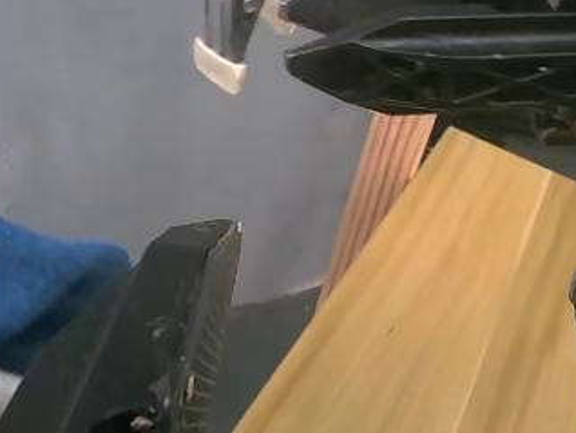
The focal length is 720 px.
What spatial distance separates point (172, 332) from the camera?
7.0 cm

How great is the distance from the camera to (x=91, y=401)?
0.06m

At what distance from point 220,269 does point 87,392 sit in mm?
27

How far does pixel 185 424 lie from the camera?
6.9 centimetres

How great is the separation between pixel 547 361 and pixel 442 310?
7.2 cm

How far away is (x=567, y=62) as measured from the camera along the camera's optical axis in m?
0.16

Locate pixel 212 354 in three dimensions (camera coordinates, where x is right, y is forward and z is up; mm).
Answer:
(-9, 84, -16)

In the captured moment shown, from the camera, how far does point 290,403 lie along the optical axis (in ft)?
1.29

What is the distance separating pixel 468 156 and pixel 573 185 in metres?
0.09

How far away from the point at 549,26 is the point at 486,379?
0.29 m

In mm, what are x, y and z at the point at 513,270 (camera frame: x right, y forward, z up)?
(157, 485, -38)

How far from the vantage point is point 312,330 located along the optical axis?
1.414ft

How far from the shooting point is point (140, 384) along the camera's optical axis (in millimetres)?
64

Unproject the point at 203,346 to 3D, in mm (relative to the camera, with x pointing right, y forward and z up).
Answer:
(-9, 77, -14)

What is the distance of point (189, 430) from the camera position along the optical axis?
70 millimetres

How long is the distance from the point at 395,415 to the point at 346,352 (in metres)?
0.05

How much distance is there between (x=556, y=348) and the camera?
429 millimetres
